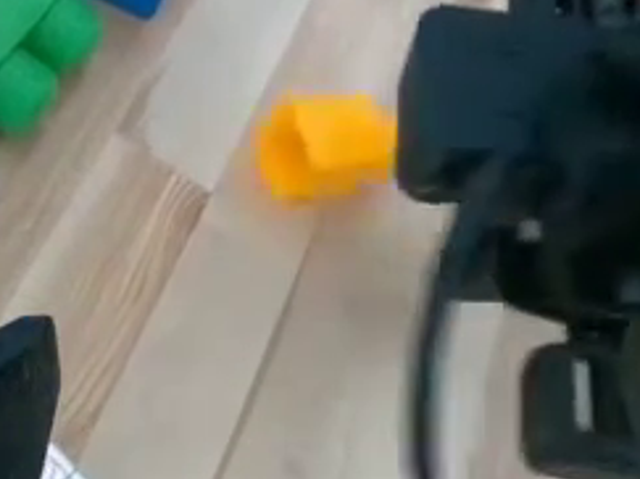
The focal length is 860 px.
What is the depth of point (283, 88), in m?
0.37
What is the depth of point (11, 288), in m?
0.28
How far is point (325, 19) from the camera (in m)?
0.39
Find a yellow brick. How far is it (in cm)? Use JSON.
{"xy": [325, 143], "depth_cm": 32.7}
